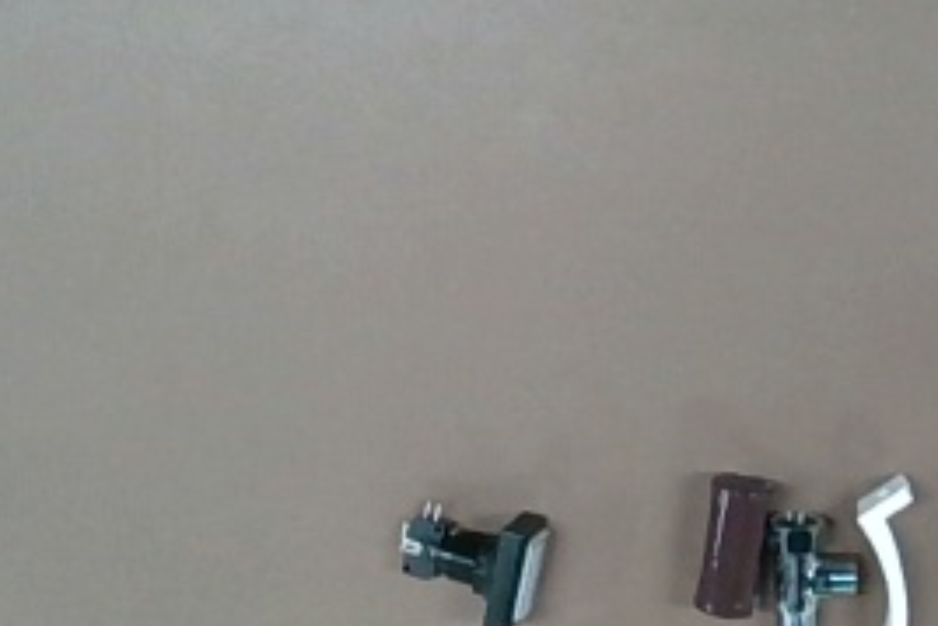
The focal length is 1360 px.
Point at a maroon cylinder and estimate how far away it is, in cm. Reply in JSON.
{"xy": [736, 540], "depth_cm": 60.9}
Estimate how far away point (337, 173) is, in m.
0.606
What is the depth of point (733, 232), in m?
0.603
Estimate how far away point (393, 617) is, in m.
0.650
